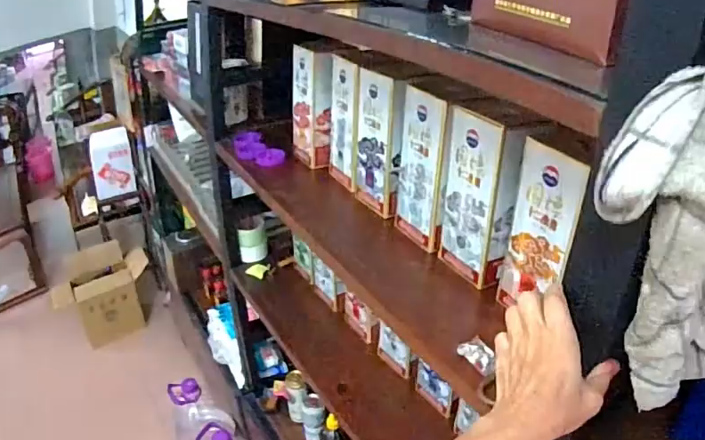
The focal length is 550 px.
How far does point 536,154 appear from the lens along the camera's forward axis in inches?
23.10

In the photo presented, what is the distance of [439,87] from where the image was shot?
68.9 centimetres

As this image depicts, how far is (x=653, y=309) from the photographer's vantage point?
0.921ft

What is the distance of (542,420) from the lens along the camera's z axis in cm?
34.9

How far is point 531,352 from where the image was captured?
386 millimetres

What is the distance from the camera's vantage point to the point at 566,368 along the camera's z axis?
1.193 feet

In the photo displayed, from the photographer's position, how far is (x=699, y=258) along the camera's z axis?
0.24 meters

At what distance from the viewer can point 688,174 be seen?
0.766 ft

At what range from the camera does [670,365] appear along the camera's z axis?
296 mm
